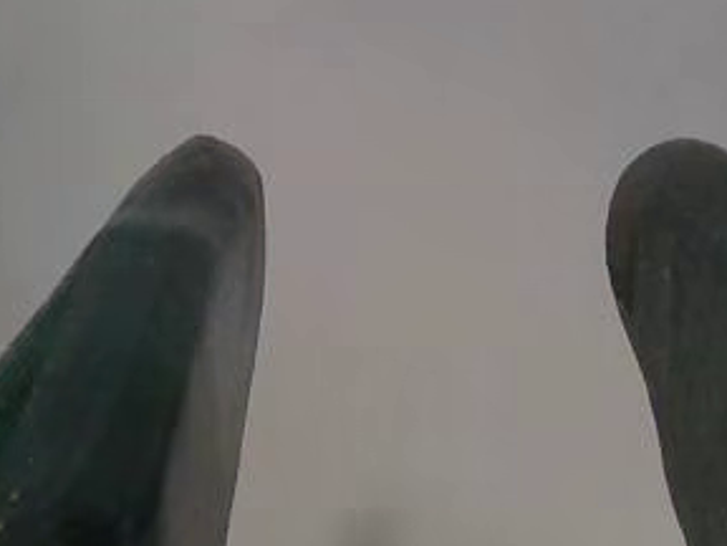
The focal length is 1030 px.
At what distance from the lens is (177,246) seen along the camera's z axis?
0.243 feet

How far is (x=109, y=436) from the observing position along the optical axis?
61 millimetres

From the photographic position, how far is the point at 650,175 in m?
0.10

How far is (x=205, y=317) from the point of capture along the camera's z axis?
0.232 feet

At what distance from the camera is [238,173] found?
91mm

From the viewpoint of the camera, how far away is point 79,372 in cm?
6.4

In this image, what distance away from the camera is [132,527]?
0.193ft

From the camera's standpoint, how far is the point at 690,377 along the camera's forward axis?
8.5 centimetres

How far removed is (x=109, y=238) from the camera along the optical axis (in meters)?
0.08
